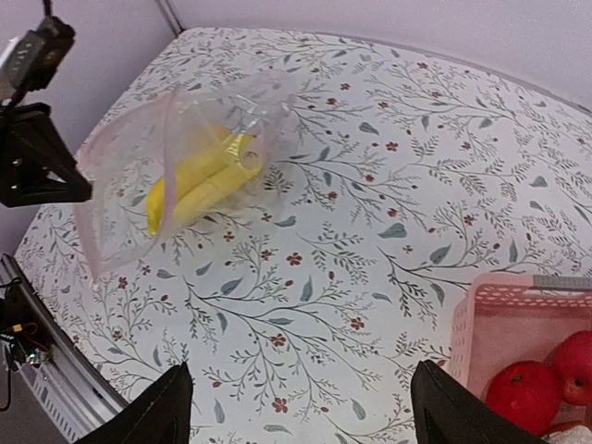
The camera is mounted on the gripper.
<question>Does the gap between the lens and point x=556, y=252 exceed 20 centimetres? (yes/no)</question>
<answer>Yes</answer>
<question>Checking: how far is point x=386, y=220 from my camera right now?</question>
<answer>36.6 centimetres</answer>
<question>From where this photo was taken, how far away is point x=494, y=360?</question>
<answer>26.9 centimetres</answer>
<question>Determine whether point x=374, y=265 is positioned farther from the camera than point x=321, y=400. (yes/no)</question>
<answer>Yes</answer>
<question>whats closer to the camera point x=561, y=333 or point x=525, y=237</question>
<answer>Point x=561, y=333</answer>
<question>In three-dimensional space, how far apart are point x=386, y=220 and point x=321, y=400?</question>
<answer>21.8 centimetres</answer>
